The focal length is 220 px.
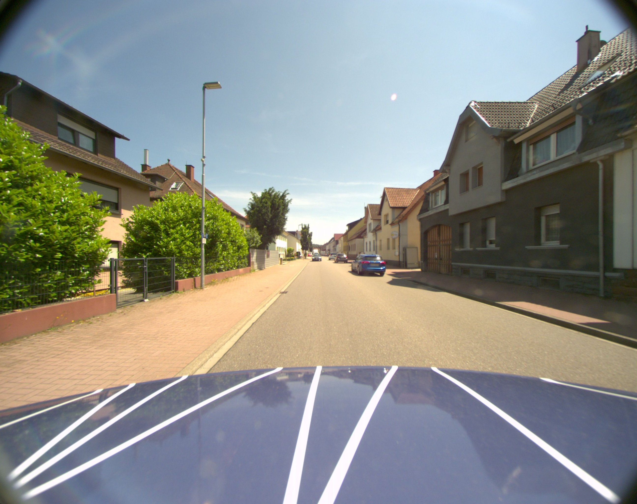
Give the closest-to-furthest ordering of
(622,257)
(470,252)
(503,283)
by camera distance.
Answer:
(622,257), (503,283), (470,252)

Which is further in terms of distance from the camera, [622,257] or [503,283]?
[503,283]

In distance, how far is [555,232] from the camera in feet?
27.6

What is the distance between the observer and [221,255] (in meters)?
11.6

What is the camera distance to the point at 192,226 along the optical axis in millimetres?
9052

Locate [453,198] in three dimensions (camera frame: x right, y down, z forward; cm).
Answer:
(808, -335, 1349)

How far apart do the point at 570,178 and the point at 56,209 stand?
1408 cm

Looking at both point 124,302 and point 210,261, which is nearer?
point 124,302

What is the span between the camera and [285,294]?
362 inches

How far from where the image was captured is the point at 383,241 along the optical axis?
28110mm

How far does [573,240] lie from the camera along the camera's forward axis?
24.4 ft

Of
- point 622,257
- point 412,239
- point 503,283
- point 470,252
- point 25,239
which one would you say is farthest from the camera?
point 412,239

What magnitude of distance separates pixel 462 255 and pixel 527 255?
13.3ft

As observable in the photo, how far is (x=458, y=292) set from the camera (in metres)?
8.89

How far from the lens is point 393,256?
24.5 m

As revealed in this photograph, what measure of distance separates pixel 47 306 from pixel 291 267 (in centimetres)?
1871

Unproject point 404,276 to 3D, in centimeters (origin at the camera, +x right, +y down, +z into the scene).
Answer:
(601, 153, 1580)

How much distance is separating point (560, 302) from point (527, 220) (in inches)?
146

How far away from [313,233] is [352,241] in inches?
423

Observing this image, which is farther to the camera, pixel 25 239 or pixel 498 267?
pixel 498 267

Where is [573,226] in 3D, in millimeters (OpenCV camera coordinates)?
(8432, -935, 7426)

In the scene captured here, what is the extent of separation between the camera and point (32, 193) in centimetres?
422

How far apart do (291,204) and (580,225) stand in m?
17.7
